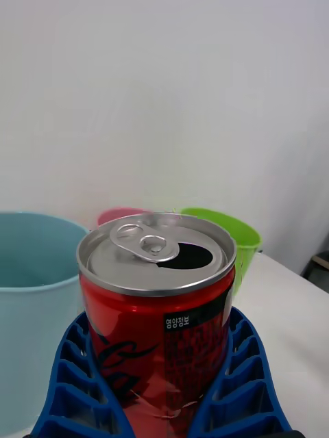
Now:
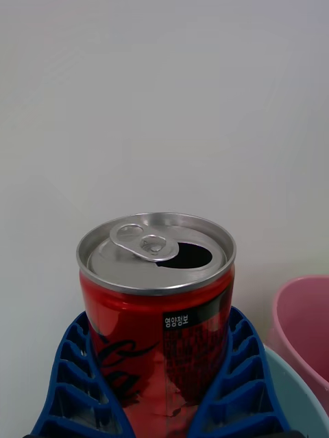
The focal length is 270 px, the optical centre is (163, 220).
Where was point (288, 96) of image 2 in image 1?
[129, 94]
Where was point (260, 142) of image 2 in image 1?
[109, 119]
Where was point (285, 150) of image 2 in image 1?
[127, 129]
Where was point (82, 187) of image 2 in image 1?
out of view
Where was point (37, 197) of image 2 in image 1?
out of view
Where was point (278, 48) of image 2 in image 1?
[122, 63]
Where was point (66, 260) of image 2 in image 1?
out of view
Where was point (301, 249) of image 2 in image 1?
[139, 200]
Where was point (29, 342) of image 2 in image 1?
out of view
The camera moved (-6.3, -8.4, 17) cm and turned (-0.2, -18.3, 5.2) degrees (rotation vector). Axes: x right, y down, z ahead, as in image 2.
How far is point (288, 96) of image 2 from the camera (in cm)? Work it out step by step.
Same point in image 1: (129, 94)
Lens distortion: small
Without the rotation = (129, 94) rotated by (0.2, 18.3, -5.2) degrees = (204, 92)
Shift in x = 204 - 288 = -84 px
Pixels from centre = 204 - 163 = 41 px
Depth = (focal length × move right - pixels from centre × move ahead) / shift = (270 × (-6.3) - 41 × 17) / (-84) = (-1701 - 697) / (-84) = -2398 / (-84) = 28.5 cm
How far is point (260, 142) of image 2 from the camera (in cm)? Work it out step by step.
Same point in image 1: (109, 119)
Lens distortion: small
Without the rotation = (109, 119) rotated by (0.2, 18.3, -5.2) degrees = (187, 121)
Shift in x = 187 - 260 = -73 px
Pixels from centre = 187 - 163 = 24 px
Depth = (focal length × move right - pixels from centre × move ahead) / shift = (270 × (-6.3) - 24 × 17) / (-73) = (-1701 - 408) / (-73) = -2109 / (-73) = 28.9 cm
